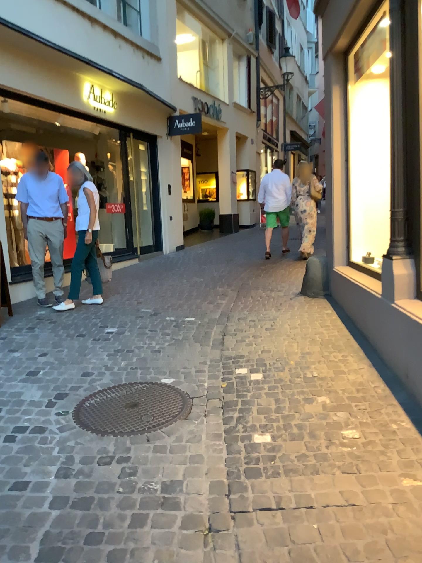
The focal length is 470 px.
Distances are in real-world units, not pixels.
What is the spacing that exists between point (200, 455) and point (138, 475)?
334 mm

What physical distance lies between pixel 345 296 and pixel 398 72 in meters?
2.10

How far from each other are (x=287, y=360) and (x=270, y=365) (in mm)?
158

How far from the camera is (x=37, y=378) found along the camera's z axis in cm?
336

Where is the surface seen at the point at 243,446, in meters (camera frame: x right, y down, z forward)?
(0.18, 0.90, 2.45)

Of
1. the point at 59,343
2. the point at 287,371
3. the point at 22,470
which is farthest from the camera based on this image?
the point at 59,343

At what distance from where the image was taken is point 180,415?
9.27ft

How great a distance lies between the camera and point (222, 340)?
4.12m

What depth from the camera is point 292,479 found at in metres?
2.15

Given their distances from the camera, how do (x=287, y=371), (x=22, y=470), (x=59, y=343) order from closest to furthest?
(x=22, y=470), (x=287, y=371), (x=59, y=343)

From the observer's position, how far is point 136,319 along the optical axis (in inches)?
187

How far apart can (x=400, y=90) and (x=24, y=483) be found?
3.19m

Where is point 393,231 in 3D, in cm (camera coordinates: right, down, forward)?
(126, -30, 320)

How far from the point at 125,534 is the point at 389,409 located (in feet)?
5.46

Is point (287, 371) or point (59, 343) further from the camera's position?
point (59, 343)

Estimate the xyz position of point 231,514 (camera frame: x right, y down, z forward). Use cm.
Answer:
(9, 100, 195)

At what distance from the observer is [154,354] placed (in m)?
3.84

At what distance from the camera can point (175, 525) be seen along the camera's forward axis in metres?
1.89

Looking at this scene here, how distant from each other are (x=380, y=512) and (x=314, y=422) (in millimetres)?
758

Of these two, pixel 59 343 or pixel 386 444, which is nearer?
pixel 386 444

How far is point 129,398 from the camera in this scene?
3.06m

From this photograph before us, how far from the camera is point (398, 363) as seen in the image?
309 centimetres
